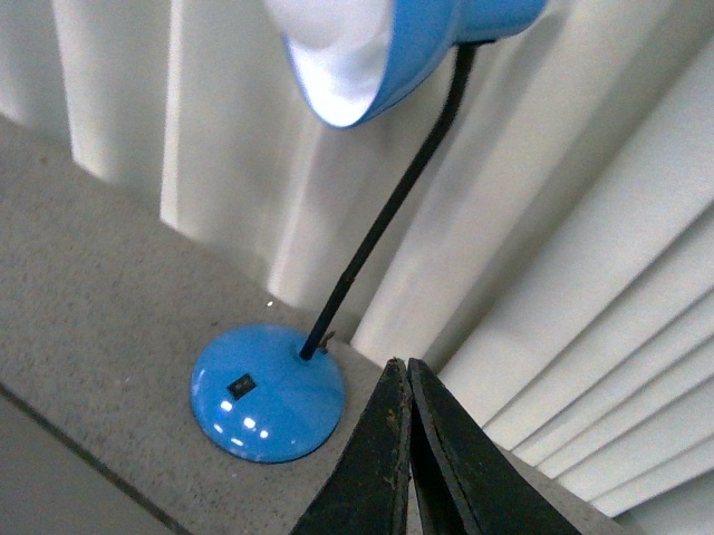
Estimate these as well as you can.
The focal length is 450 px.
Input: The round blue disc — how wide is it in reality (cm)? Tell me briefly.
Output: I'd put it at 13.9 cm.
